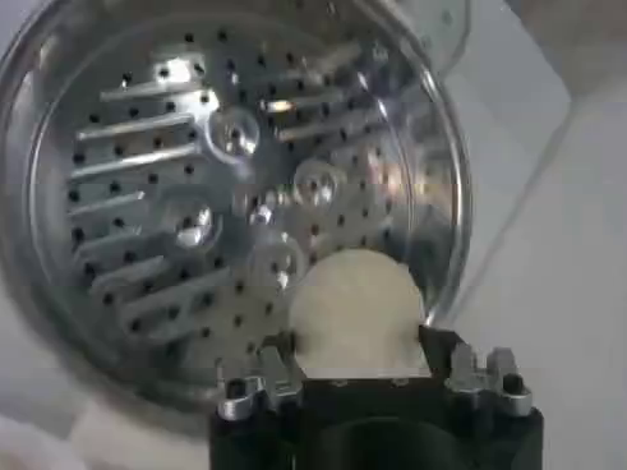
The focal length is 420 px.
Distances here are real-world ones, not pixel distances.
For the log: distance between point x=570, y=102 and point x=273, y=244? Close to 62.7 centimeters.
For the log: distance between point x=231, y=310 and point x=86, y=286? Close to 9.6 centimeters.
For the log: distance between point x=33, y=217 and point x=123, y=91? Close to 9.9 centimeters.
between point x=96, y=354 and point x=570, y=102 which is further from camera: Point x=570, y=102 is more distant.
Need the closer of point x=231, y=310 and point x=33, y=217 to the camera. Point x=33, y=217 sits closer.
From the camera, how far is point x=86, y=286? Approximately 27.5 centimeters.
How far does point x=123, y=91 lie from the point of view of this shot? Somewhere near 28.6 centimeters.
